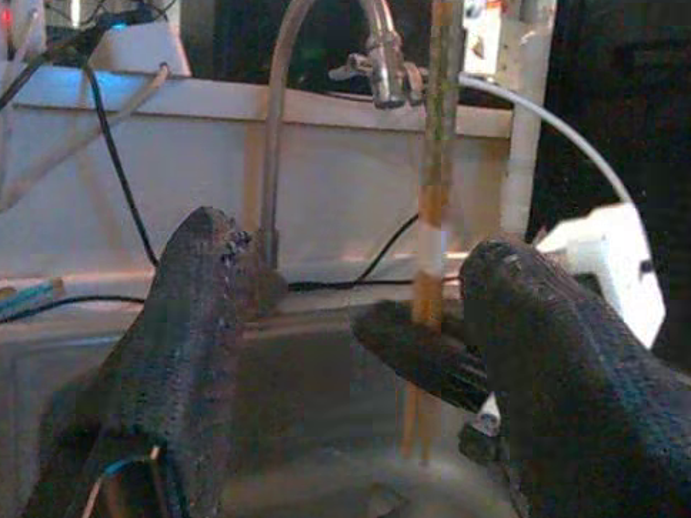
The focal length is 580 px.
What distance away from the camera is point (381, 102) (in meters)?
0.420

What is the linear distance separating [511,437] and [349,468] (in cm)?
57.2

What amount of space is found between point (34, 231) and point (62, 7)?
210mm

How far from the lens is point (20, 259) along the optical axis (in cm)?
49.5

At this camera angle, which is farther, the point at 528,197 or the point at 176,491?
the point at 528,197

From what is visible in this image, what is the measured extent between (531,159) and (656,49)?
0.520ft

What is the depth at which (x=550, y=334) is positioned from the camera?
0.260 feet

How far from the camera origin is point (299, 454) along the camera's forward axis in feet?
1.987

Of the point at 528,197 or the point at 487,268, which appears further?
the point at 528,197

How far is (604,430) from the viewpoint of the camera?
67 mm

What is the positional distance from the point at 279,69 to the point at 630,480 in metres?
0.513

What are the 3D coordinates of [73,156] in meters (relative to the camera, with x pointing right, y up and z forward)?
(-0.243, 0.091, 0.492)

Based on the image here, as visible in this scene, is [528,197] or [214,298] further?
[528,197]

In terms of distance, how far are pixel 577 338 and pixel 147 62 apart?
1.597 feet

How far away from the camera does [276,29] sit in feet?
2.119

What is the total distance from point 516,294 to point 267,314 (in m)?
0.516

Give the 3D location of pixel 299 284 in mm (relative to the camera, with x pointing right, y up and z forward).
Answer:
(-56, -31, 672)

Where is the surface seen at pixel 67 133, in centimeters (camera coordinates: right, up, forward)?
(-24.5, 11.0, 48.3)

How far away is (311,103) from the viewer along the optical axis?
2.007 ft

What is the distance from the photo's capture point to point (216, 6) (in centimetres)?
60.8

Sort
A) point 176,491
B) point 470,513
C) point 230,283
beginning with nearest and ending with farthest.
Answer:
point 176,491, point 230,283, point 470,513

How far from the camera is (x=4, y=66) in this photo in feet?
1.438

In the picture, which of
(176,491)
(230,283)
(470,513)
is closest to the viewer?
(176,491)
